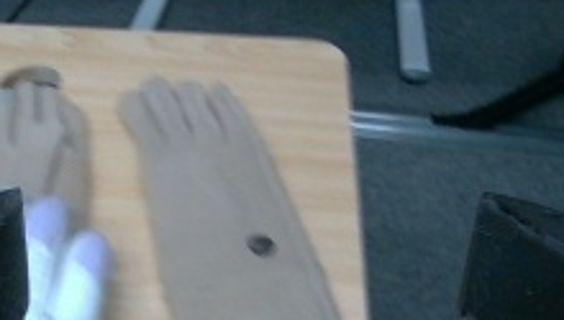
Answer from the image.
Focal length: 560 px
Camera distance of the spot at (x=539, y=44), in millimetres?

1687

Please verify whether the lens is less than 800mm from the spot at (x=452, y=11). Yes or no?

No

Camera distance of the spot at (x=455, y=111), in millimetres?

1428

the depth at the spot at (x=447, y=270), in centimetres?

108.1

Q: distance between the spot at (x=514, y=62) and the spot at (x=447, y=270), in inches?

30.1

